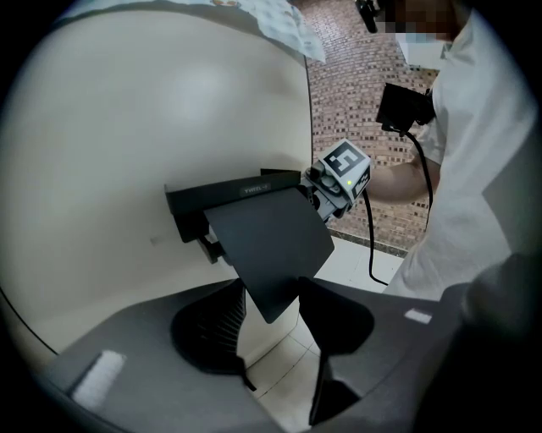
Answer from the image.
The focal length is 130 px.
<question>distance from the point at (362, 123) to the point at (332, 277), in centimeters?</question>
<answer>about 205.6 cm</answer>
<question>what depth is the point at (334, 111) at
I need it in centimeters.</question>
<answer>about 144.5 cm</answer>
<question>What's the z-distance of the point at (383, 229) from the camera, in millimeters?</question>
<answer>about 1457 mm</answer>
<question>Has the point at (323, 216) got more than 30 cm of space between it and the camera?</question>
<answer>nope</answer>
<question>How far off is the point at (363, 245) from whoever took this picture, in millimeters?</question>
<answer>about 1660 mm</answer>
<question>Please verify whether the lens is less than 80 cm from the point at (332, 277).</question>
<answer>nope</answer>
